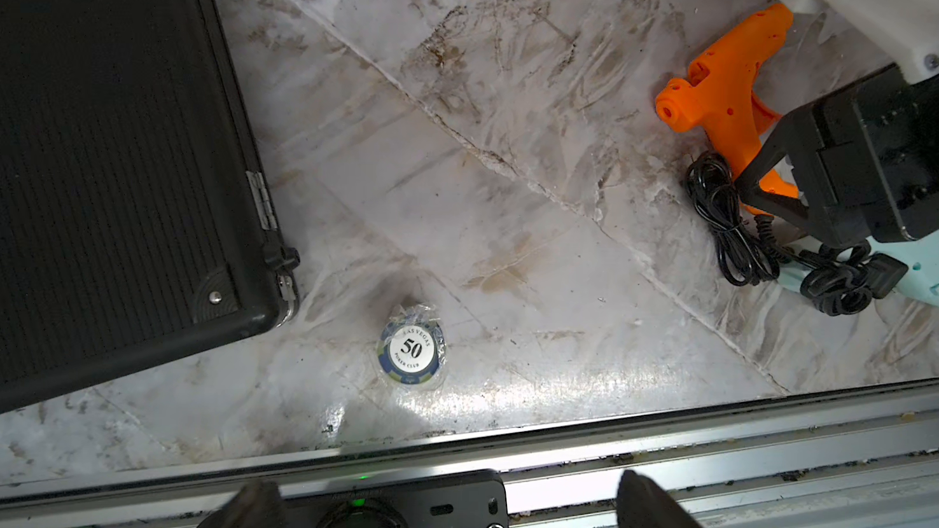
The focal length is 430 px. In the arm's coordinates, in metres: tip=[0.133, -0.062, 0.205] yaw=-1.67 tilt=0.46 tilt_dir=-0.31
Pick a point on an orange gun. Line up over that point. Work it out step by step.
Orange gun: at (710, 102)
Going straight down, the gripper lands at: (423, 345)
Gap right in the picture ≈ 0.188 m
Gap up in the picture ≈ 0.141 m
Picture right, in the arm's axes = (cos(yaw), sin(yaw)) = (cos(-1.67), sin(-1.67)) = (-0.099, -0.995)
Picture up, in the arm's axes = (-sin(yaw), cos(yaw)) = (0.995, -0.099)
Move = gap right × picture right + gap up × picture up = 0.188 × (-0.099, -0.995) + 0.141 × (0.995, -0.099) = (0.122, -0.201) m
New position = tip + move = (0.133, -0.062) + (0.122, -0.201) = (0.255, -0.263) m
Length of the move = √(0.122² + (-0.201)²) = 0.235 m
Lined up to begin with (within 0.02 m)? 0.235 ≥ 0.02, so no
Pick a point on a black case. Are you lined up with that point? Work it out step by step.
Black case: at (65, 245)
Going straight down, the gripper lands at: (423, 345)
Gap right in the picture ≈ -0.179 m
Gap up in the picture ≈ 0.055 m
Picture right, in the arm's axes = (cos(yaw), sin(yaw)) = (cos(-1.67), sin(-1.67)) = (-0.099, -0.995)
Picture up, in the arm's axes = (-sin(yaw), cos(yaw)) = (0.995, -0.099)
Move = gap right × picture right + gap up × picture up = -0.179 × (-0.099, -0.995) + 0.055 × (0.995, -0.099) = (0.072, 0.173) m
New position = tip + move = (0.133, -0.062) + (0.072, 0.173) = (0.205, 0.111) m
Length of the move = √(0.072² + 0.173²) = 0.187 m
Lined up (within 0.02 m)? 0.187 ≥ 0.02, so no
